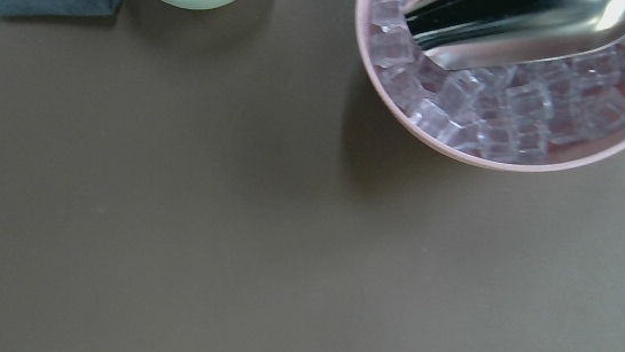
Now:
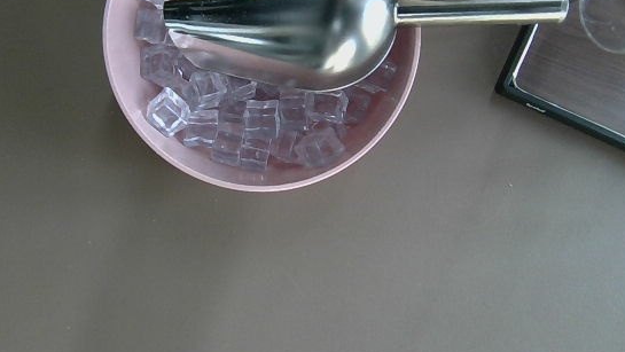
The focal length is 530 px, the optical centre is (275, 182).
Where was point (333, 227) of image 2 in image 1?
[615, 203]
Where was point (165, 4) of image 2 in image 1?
[406, 16]
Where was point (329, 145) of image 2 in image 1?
[614, 107]
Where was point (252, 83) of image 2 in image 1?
[509, 69]
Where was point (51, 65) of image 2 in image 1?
[272, 126]
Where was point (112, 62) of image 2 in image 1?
[375, 85]
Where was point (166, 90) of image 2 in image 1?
[426, 102]
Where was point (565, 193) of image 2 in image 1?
out of view
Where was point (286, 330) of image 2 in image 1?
[603, 328]
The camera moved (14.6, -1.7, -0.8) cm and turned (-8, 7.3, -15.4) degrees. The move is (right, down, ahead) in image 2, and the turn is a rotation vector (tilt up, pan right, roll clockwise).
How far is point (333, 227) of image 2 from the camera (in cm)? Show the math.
Match in image 1: (615, 203)
Lens distortion: small
With the camera's turn undone = (615, 203) rotated by (8, -7.3, 15.4) degrees = (519, 205)
Parallax in x = 519 - 333 = 186 px
Pixels from centre = 519 - 275 = 244 px
Depth = (focal length * move right - pixels from centre * move ahead) / parallax = (530 * 14.6 - 244 * (-0.8)) / 186 = (7738 - (-195.2)) / 186 = 7933.2 / 186 = 42.7 cm
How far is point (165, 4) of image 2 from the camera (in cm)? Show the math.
Match in image 1: (406, 16)
Lens distortion: small
With the camera's turn undone = (406, 16) rotated by (8, -7.3, 15.4) degrees = (391, -29)
Parallax in x = 391 - 165 = 226 px
Pixels from centre = 391 - 275 = 116 px
Depth = (focal length * move right - pixels from centre * move ahead) / parallax = (530 * 14.6 - 116 * (-0.8)) / 226 = (7738 - (-92.8)) / 226 = 7830.8 / 226 = 34.6 cm
